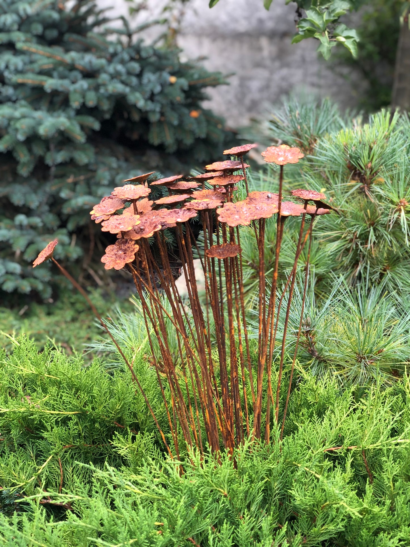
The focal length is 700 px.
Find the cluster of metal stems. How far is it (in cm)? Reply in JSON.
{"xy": [217, 315], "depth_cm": 134.8}
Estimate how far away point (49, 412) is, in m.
1.43
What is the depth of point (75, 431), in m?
1.45
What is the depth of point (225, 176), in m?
1.29
